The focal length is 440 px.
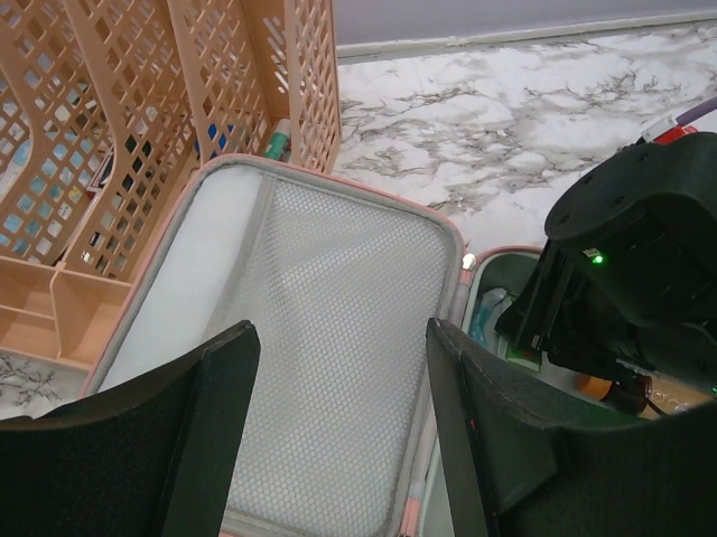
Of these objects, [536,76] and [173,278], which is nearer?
[173,278]

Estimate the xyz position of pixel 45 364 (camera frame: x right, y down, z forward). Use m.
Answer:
(-0.287, 0.081, 0.392)

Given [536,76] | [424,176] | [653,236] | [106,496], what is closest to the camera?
[106,496]

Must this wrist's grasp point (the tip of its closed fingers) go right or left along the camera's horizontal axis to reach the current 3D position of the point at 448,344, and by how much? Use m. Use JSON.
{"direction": "right", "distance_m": 0.030}

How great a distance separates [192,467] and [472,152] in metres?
0.47

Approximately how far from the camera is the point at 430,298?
0.32 meters

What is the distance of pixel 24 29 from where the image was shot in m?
0.36

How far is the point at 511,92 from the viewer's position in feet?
1.77

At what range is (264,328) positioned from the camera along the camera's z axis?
300mm

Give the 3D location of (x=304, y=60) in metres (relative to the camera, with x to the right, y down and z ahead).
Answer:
(-0.044, -0.160, 0.327)

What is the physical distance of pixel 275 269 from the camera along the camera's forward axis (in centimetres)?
31.4

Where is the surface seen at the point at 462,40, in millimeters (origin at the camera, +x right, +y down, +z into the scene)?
(133, -313, 583)

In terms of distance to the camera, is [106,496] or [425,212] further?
[425,212]

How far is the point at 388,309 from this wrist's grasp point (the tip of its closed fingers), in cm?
16.9

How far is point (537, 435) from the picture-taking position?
5.9 cm

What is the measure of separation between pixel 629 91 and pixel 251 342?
0.60 meters

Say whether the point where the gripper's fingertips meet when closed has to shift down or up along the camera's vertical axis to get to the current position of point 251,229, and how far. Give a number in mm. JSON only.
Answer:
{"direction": "up", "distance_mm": 51}

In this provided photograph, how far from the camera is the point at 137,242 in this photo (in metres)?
0.43

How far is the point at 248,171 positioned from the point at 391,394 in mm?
201

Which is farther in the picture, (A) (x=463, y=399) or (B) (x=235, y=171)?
(B) (x=235, y=171)

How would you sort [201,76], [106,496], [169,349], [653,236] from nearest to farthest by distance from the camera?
[106,496] < [653,236] < [169,349] < [201,76]

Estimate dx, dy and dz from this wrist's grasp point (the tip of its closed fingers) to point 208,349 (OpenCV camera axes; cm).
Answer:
(-3.2, 0.1, -3.9)

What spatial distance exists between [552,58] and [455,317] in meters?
0.44

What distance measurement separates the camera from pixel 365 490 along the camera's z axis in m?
0.27

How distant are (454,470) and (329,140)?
1.303 ft

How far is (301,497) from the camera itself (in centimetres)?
26.9
